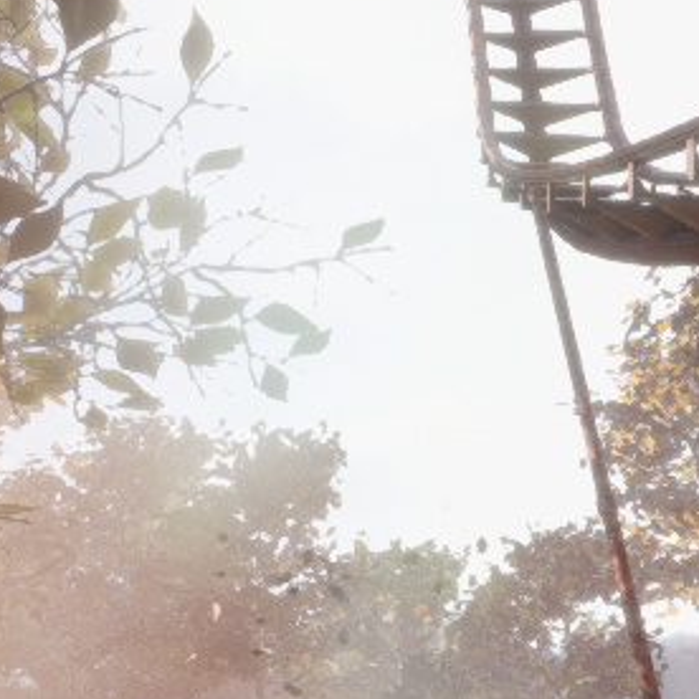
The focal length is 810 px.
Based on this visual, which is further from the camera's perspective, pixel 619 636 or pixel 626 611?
pixel 619 636

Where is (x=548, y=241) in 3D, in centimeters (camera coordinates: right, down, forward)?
(243, -132, 964)

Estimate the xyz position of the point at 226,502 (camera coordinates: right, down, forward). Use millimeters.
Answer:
(-8396, 10616, 57692)

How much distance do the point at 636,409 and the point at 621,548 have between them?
58.1 meters

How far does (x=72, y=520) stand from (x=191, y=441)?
2119cm

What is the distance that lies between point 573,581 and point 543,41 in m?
53.4

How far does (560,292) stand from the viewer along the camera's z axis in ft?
30.7

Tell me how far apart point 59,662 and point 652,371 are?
170 feet

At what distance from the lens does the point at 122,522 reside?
73770 mm

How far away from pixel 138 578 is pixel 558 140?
61.2 metres

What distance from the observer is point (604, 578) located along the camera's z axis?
5861 centimetres

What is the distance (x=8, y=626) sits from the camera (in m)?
70.1

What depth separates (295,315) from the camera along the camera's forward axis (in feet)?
35.3

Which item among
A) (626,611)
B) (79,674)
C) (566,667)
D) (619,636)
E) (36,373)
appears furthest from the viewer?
(79,674)

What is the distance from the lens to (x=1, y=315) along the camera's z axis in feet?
20.2

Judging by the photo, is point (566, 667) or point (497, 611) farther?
point (497, 611)

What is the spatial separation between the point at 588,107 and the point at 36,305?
9686 millimetres

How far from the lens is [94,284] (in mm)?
8674

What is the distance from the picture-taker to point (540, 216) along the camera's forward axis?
32.1ft

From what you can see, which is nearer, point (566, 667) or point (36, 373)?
point (36, 373)

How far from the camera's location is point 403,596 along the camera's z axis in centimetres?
6238

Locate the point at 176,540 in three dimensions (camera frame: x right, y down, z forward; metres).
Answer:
(-12.71, 14.13, 61.70)

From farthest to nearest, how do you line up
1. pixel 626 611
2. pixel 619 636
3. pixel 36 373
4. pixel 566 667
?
1. pixel 619 636
2. pixel 566 667
3. pixel 36 373
4. pixel 626 611
